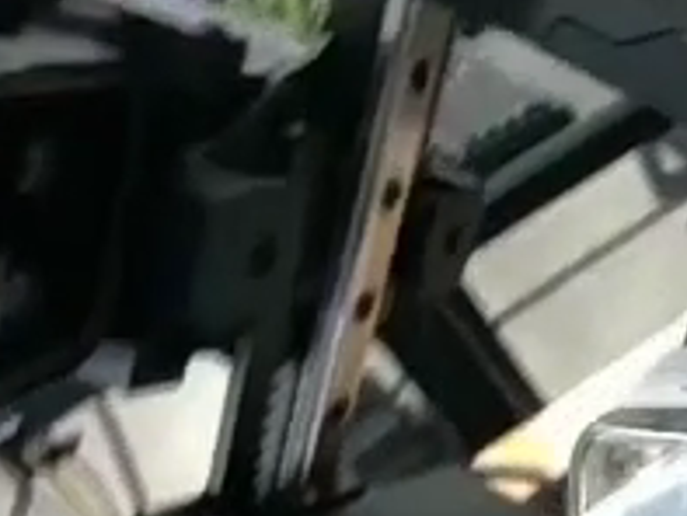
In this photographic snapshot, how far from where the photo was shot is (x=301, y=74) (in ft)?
0.63

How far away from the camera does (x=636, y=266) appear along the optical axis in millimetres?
2623

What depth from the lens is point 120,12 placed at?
0.610ft

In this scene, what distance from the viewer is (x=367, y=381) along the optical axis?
21.9cm

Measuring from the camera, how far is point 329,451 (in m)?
0.21

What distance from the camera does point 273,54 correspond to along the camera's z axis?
0.20 m

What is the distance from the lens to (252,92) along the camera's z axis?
0.19 metres

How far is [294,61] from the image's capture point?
194mm

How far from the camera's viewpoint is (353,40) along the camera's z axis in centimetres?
19.0
